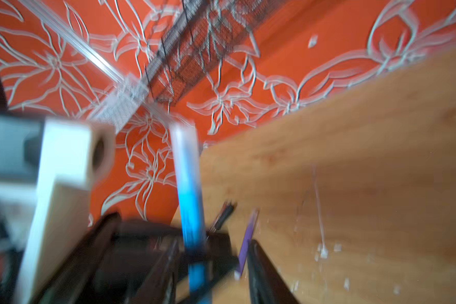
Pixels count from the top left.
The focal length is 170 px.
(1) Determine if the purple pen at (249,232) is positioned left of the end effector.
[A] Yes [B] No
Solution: B
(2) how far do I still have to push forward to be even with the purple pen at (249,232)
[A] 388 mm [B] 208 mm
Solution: B
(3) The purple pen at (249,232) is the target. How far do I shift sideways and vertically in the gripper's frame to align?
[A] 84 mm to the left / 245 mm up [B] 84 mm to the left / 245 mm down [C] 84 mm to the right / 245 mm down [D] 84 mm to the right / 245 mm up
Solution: C
